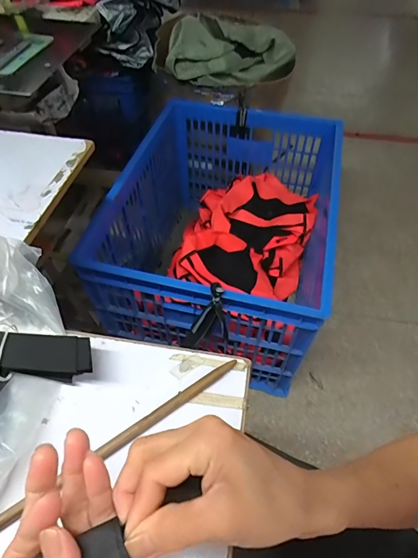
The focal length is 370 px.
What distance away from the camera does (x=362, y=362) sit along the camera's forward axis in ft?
4.117

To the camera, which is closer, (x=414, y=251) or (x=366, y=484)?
(x=366, y=484)

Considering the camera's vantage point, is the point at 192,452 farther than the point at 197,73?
No

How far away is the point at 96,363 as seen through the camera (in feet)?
1.444

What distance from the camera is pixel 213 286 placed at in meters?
0.816

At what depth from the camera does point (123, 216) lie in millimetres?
1124

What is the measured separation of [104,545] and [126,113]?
5.195 feet

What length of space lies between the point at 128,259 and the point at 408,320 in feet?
3.303

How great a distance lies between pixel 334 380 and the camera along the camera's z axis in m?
1.209

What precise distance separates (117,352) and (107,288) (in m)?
0.550

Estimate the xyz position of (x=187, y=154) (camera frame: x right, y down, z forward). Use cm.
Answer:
(-8.4, -48.4, 145.6)

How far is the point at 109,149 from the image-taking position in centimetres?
168.4

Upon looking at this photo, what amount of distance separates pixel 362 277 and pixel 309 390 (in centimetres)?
50.5

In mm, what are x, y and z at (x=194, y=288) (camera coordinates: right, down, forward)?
(-33, 22, 850)

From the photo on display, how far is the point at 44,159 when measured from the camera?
0.664 m

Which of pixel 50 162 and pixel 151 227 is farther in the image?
pixel 151 227

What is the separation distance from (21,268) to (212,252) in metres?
0.854

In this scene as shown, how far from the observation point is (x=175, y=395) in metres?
0.422

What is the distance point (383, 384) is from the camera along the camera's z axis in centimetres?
120.6

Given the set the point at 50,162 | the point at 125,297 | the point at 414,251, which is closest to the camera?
the point at 50,162

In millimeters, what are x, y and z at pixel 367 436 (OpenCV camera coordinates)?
(467, 464, 1100)

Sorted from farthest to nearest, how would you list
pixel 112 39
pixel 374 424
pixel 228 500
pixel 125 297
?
pixel 112 39 > pixel 374 424 > pixel 125 297 > pixel 228 500

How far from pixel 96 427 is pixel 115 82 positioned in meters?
1.392
